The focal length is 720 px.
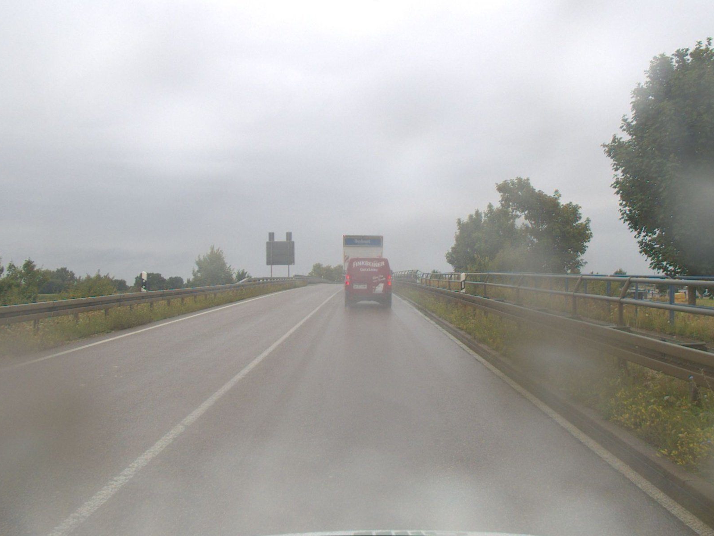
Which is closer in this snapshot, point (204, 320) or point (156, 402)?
point (156, 402)

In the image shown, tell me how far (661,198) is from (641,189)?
1.21 m

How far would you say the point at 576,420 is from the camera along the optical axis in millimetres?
7295

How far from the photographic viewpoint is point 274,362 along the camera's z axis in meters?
11.5

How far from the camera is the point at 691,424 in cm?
582

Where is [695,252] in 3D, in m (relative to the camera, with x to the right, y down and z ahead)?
(9.37, -0.42, 19.78)

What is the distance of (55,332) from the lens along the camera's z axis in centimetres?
1557

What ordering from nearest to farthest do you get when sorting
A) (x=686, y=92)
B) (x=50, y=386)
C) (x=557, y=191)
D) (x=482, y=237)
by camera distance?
(x=50, y=386)
(x=686, y=92)
(x=557, y=191)
(x=482, y=237)

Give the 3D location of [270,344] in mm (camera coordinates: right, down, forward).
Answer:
(-1697, 1428, 14210)

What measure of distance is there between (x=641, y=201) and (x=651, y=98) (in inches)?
111

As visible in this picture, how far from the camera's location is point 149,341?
14566 millimetres

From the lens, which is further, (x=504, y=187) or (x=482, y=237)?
(x=482, y=237)

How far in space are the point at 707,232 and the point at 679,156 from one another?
6.86 ft

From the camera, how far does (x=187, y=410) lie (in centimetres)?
770

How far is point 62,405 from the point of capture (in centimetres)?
802

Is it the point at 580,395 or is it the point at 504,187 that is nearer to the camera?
the point at 580,395

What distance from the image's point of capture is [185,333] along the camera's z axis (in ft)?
54.1

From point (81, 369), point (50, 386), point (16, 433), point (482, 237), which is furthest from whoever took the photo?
point (482, 237)

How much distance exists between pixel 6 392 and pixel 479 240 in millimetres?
44542

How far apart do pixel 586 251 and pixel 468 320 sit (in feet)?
73.4

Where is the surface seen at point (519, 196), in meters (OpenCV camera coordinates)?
(8.41, -3.50, 37.06)

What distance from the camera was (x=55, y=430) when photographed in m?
6.69

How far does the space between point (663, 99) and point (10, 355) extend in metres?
17.0
